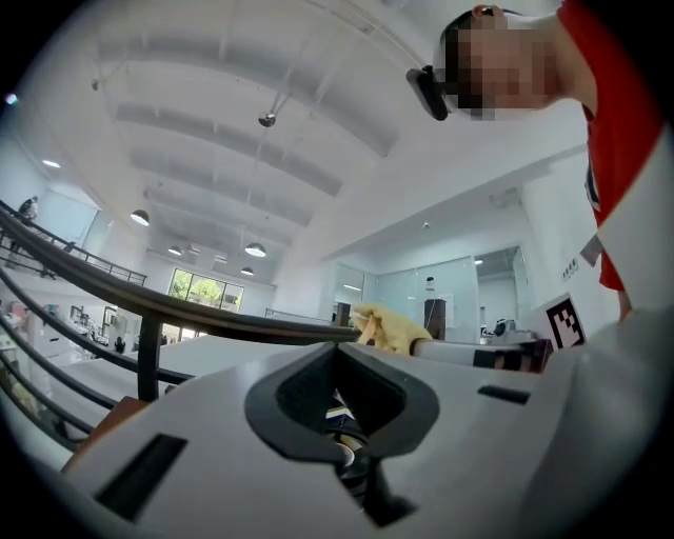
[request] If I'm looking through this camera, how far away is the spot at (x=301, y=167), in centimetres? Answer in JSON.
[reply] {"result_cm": 303.2}
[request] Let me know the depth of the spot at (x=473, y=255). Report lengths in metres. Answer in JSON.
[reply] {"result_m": 2.504}
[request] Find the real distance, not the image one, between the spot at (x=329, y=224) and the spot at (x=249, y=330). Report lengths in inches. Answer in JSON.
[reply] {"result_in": 129.4}
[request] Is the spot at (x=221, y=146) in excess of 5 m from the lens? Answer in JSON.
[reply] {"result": false}
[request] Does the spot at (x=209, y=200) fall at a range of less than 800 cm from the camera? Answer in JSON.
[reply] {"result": true}
